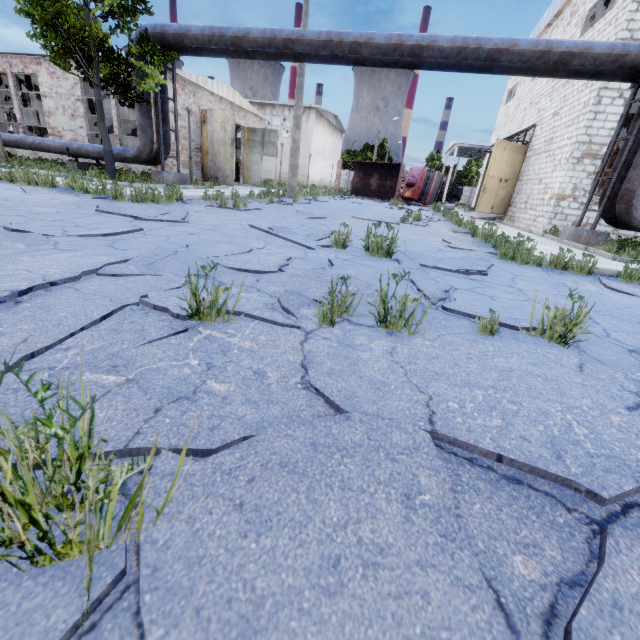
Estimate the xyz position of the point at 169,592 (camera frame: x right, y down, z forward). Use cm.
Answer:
(-36, 65, 77)

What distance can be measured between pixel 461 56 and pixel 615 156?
26.5 m

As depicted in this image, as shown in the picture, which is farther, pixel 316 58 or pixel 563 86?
pixel 563 86

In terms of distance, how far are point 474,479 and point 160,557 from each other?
1.10 metres

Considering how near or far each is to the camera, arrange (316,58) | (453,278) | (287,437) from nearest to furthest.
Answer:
(287,437) → (453,278) → (316,58)

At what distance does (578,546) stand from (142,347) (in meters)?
1.99

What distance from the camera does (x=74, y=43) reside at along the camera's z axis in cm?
1030

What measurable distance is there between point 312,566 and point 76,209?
23.4ft

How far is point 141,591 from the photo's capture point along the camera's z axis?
2.49 feet

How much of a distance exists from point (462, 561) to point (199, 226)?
19.4 feet

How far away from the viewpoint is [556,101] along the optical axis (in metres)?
15.8

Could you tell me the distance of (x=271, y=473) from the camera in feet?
3.52

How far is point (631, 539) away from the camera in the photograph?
0.98 m

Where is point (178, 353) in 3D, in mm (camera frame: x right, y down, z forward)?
(-761, 180, 1722)

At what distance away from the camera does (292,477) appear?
108 centimetres

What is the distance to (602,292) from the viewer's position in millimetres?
4680

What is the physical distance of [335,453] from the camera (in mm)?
1186

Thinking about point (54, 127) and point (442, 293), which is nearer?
point (442, 293)

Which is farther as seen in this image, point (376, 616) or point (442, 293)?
point (442, 293)

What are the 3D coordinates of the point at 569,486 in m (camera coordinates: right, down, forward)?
(0.93, 0.62, 1.19)

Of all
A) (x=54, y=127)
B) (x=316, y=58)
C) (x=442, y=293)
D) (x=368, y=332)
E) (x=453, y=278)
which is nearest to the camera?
(x=368, y=332)

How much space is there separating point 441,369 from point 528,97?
87.3ft

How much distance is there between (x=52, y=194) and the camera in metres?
7.23
